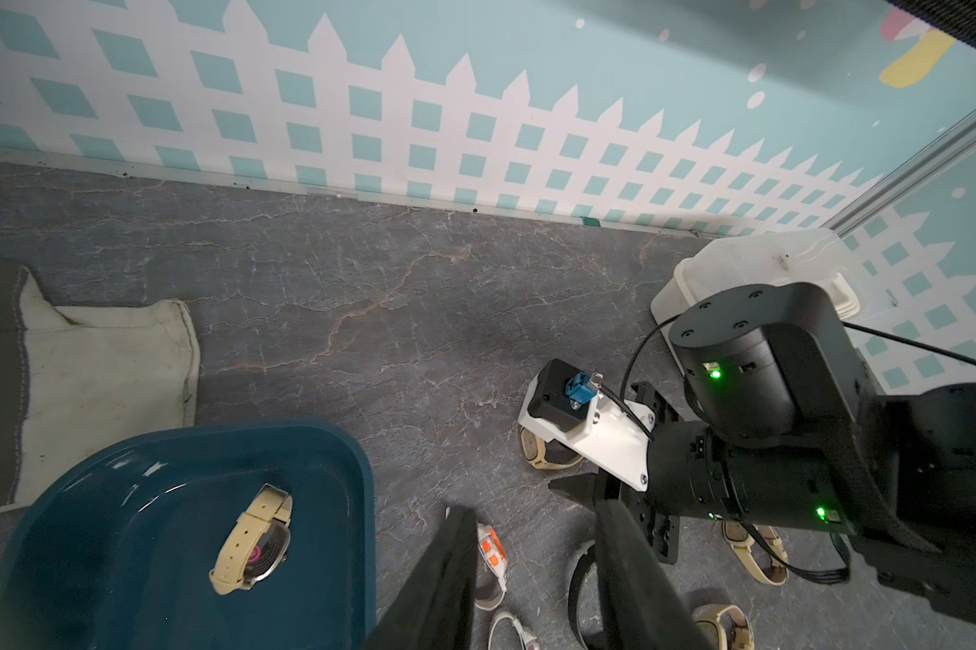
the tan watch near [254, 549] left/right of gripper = left
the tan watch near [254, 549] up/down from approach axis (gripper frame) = down by 129 mm
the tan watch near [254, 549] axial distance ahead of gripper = 77 mm
